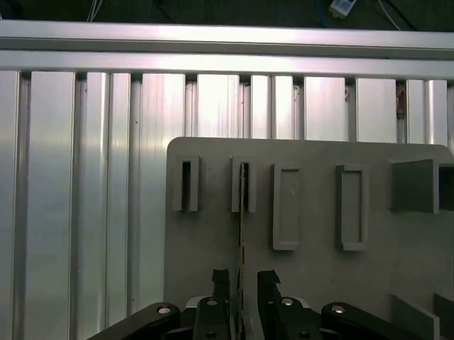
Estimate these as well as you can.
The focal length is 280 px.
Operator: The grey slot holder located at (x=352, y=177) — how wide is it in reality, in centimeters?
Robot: 2.1 cm
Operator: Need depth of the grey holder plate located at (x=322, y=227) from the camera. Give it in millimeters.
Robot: 196 mm
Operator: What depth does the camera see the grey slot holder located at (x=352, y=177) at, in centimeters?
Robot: 19.1 cm
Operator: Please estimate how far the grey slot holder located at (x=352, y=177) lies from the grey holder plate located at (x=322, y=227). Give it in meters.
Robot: 0.040 m
